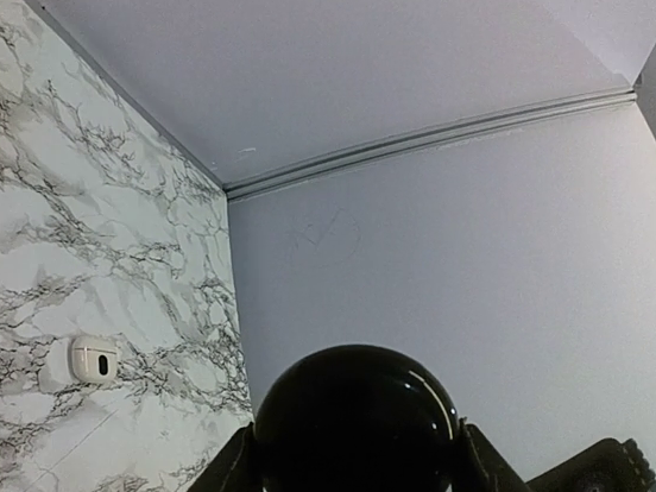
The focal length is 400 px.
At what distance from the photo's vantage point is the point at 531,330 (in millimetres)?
630

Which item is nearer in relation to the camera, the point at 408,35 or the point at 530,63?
the point at 408,35

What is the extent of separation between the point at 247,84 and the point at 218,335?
398 millimetres

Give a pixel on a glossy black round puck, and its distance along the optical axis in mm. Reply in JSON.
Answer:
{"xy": [355, 420], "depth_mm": 82}

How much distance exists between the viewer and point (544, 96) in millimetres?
710

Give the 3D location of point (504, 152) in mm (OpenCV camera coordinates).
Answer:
(358, -190, 747)

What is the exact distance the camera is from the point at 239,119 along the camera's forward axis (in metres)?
0.656

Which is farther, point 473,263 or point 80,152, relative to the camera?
point 473,263

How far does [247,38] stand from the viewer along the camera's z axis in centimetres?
49.6

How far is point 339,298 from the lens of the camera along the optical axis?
0.737 metres

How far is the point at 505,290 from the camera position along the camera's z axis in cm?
66.5

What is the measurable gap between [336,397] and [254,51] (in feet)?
1.799

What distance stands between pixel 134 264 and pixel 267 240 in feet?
1.223

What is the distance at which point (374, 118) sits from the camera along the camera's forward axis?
2.366 feet

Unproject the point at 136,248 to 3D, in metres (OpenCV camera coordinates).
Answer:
(-0.244, 0.004, 0.471)

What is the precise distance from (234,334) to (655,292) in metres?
0.790

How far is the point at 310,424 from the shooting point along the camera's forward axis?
0.082 meters

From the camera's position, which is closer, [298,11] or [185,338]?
[298,11]
